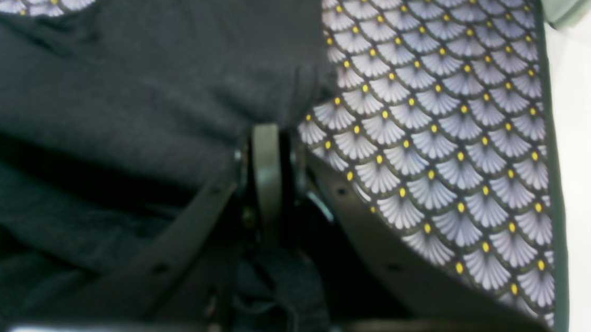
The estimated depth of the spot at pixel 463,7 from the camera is 0.279 m.
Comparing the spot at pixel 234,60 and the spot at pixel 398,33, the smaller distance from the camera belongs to the spot at pixel 234,60.
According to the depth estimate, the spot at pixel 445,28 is 0.268 m from the camera.
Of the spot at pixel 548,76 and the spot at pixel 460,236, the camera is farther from the spot at pixel 548,76.
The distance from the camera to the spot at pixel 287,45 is 0.236 m.
